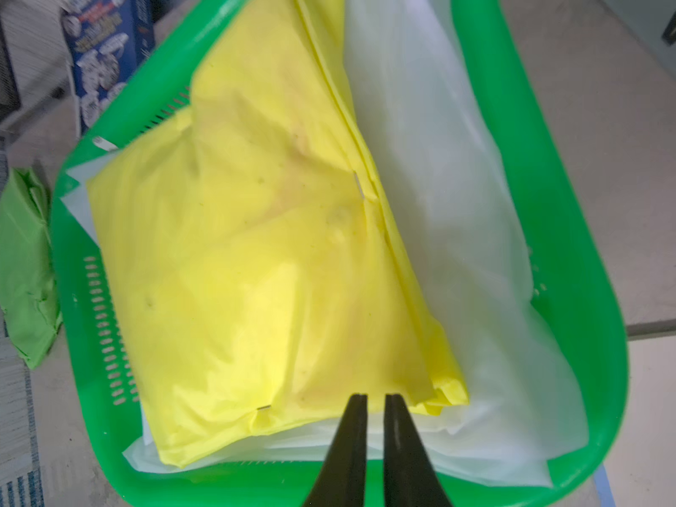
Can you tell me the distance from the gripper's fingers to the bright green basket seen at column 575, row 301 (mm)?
78

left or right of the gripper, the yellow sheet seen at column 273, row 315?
left

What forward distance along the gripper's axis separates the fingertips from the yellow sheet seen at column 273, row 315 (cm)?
4.5

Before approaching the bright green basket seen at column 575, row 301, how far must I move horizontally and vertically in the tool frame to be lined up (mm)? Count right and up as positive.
(70, 28)

